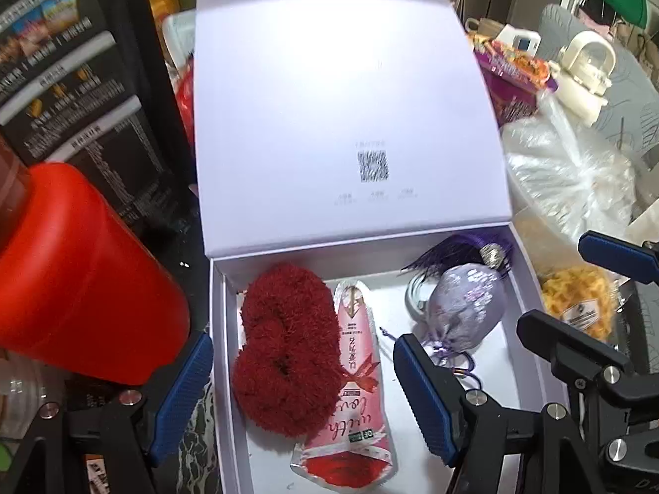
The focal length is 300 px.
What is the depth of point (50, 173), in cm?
10.5
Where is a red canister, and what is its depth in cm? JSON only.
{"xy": [69, 277], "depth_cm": 9.9}
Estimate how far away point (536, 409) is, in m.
0.154
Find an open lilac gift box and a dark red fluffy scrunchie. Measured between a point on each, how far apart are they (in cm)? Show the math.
Open lilac gift box: at (230, 416), depth ≈ 15.8 cm
Dark red fluffy scrunchie: at (287, 356), depth ≈ 16.1 cm
Gap across the image ≈ 5.2 cm
Depth gap = 16.1 - 15.8 = 0.3 cm
Distance = √(gap across the image² + depth gap²) = √(5.2² + 0.3²) = 5.2 cm
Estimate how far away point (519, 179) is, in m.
0.174
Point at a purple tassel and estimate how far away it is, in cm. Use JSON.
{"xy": [455, 257], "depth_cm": 20.0}
